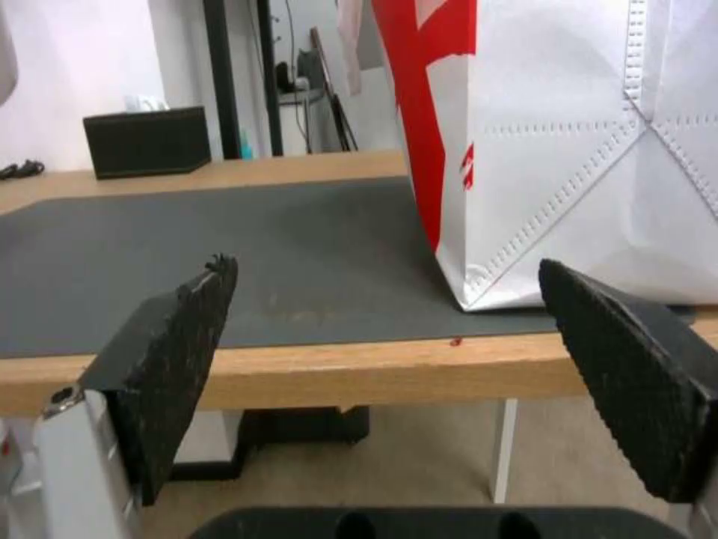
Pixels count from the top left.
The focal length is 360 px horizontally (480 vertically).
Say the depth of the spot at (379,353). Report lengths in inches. 10.0 in
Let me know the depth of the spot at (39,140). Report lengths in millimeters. 866 mm
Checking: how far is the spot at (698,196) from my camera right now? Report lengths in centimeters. 23.2 cm
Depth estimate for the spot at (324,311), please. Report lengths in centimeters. 29.7 cm
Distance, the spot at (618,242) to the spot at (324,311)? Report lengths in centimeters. 21.4 cm
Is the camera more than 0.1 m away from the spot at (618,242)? Yes
